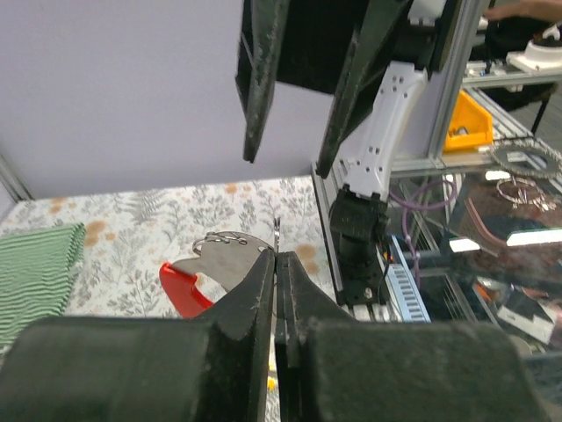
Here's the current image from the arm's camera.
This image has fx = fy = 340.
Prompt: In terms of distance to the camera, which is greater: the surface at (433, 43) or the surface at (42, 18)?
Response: the surface at (42, 18)

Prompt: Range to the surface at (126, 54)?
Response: approximately 0.66 m

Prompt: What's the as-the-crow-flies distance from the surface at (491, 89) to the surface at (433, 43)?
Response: approximately 0.94 m

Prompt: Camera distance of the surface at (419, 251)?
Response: approximately 0.62 m

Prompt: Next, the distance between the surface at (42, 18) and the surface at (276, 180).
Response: approximately 0.54 m

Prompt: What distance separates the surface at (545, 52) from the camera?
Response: approximately 1.12 m

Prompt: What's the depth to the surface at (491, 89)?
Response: approximately 1.20 m

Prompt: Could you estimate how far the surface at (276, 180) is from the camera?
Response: approximately 0.81 m

